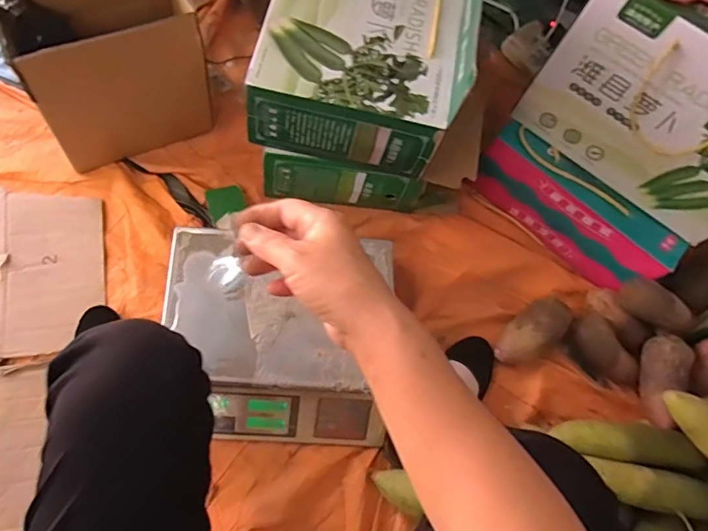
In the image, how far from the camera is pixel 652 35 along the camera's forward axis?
0.681m

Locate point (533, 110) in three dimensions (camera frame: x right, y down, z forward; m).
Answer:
(0.283, -0.248, 0.865)

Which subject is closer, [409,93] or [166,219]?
[409,93]

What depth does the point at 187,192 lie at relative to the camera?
0.883m

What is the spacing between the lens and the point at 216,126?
941 mm

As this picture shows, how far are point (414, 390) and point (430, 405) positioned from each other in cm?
1.2

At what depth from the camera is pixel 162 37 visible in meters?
0.721

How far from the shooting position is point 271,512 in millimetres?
726

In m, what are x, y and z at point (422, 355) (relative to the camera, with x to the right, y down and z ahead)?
(0.038, 0.052, 0.302)

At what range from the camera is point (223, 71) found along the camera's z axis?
1.003 meters

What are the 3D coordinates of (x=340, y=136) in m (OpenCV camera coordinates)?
(-0.023, -0.183, 0.734)

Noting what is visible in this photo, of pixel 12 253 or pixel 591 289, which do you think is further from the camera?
pixel 591 289

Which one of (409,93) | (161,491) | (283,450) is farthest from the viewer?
(283,450)

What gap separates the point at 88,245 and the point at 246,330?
1.107ft

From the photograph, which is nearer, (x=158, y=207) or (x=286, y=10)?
(x=286, y=10)

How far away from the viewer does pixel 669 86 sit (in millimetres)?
722

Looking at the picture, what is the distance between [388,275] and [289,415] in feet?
0.835

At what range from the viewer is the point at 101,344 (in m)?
0.366

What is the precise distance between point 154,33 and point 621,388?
0.920 metres

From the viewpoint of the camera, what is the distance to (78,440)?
0.343m

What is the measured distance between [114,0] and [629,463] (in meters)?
1.039

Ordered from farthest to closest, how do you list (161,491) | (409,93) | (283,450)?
1. (283,450)
2. (409,93)
3. (161,491)

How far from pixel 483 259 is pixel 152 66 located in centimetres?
62.0
